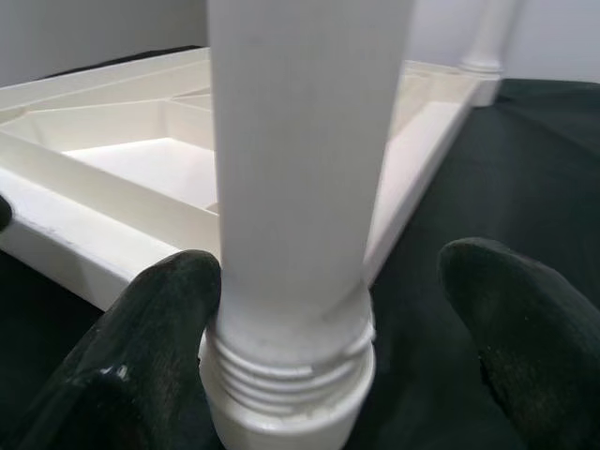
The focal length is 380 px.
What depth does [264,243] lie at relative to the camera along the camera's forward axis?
73 mm

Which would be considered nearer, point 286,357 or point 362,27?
point 362,27

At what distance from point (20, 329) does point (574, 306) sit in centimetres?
16.8

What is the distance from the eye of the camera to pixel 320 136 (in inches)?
2.48

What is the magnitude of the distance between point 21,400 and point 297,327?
0.344 ft

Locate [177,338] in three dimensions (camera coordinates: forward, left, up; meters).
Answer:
(0.068, 0.022, -0.021)

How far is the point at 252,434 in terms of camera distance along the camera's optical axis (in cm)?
8.4

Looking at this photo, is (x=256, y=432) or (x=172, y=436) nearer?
(x=172, y=436)

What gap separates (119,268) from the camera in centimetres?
12.7

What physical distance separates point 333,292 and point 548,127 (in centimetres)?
39.9

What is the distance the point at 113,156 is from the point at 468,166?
0.857 ft

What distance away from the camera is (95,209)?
6.57 inches

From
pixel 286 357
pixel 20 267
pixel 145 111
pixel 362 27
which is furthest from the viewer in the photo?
pixel 145 111

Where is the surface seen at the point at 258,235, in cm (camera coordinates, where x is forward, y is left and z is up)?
(7.3, 0.8, -0.3)

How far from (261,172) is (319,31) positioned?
0.97 inches

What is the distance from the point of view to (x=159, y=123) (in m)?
0.287

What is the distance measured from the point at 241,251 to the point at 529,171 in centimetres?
28.3

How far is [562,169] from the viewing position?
292mm

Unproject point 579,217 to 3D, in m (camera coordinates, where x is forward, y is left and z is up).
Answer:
(0.232, -0.173, 0.001)

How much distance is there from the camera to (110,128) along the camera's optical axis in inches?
10.91

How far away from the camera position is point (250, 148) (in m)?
0.066

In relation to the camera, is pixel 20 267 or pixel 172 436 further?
pixel 20 267

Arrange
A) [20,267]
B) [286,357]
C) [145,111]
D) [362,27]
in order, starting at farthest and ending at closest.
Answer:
[145,111] → [20,267] → [286,357] → [362,27]
